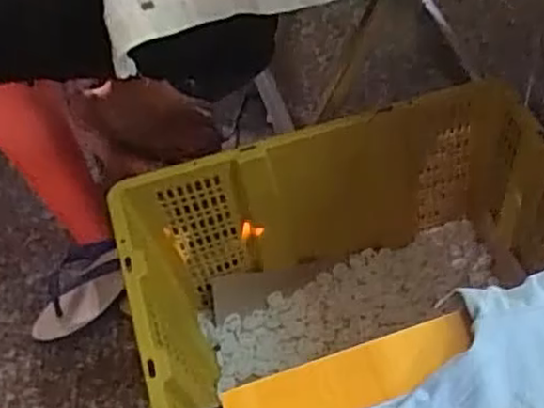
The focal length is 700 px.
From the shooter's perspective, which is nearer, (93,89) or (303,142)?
(303,142)

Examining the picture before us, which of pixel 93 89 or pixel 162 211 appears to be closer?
pixel 162 211

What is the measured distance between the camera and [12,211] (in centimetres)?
112.7

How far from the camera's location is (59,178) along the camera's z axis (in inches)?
36.29

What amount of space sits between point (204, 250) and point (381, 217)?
9.13 inches

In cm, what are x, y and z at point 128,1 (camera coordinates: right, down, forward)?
(-10.8, -15.7, 60.0)

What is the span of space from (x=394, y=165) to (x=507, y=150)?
141mm

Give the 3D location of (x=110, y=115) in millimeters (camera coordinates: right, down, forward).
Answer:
(-218, -121, 1060)

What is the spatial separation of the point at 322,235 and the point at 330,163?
139mm

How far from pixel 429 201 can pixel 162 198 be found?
346 millimetres

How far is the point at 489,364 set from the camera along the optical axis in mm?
279

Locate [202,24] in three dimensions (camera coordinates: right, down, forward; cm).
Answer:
(-5.4, -15.0, 63.2)

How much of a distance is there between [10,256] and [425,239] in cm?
58.8

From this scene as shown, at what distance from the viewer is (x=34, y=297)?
1019 mm

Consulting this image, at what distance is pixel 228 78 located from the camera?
74.9cm

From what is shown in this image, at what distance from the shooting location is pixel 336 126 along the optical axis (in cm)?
78.9

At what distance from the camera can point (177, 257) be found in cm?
86.7

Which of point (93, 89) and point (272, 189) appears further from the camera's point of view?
point (93, 89)

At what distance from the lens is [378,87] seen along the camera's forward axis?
1153 millimetres

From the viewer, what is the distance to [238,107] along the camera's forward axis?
1156 millimetres

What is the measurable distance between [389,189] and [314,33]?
0.468 m
